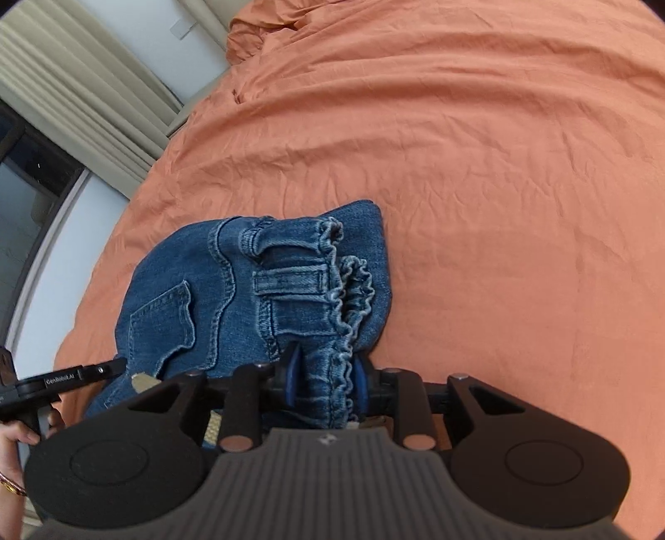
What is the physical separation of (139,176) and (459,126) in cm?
123.3

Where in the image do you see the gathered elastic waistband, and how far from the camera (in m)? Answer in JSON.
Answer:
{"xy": [346, 299], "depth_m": 0.135}

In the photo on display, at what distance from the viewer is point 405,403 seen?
75 millimetres

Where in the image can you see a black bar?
[66,378]

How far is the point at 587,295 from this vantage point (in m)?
0.10

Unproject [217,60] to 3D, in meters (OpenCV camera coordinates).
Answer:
(-0.515, -1.000, 1.075)

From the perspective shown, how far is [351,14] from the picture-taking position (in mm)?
369

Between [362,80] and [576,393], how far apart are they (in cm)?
28.4

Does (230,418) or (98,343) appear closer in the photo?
(230,418)

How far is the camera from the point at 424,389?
83 millimetres

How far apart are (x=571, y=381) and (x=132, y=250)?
1.510 ft

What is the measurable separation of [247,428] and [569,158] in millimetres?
194

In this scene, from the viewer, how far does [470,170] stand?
158 mm

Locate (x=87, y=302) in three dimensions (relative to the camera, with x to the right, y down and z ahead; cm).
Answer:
(-40.5, 3.5, 39.7)

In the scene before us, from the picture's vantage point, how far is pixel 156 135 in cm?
106.7

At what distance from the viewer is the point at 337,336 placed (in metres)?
0.12

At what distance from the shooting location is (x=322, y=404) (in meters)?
0.12

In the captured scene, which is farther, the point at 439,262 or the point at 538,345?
the point at 439,262

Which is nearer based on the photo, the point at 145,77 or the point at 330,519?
the point at 330,519
